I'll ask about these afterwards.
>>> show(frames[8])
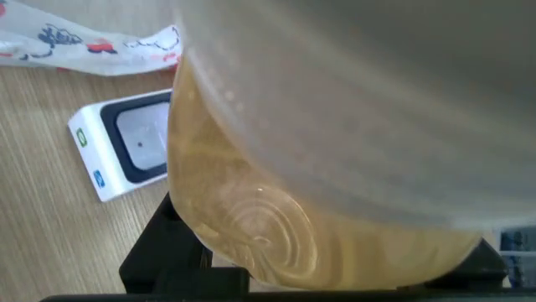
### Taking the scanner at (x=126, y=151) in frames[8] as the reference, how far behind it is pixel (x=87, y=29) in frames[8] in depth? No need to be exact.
2 inches

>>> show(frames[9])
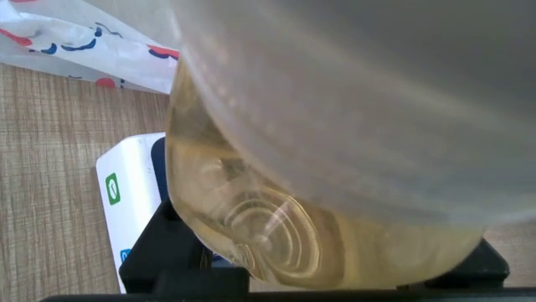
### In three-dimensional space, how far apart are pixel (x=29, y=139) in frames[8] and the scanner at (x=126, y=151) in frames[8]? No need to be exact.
4 inches

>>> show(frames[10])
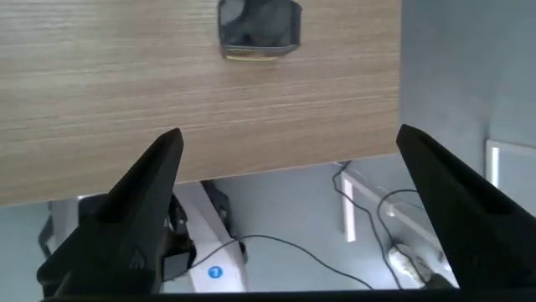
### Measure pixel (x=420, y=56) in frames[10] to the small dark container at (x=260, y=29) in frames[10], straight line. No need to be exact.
48 inches

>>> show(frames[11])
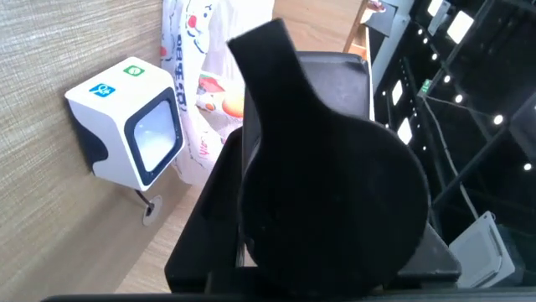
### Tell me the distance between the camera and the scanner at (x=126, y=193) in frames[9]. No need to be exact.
6 inches

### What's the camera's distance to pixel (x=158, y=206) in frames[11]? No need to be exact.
20 inches

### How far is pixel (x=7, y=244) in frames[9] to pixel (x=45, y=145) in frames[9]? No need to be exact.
2 inches

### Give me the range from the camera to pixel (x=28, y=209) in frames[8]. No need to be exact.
10 inches

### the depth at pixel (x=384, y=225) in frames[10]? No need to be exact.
49 inches

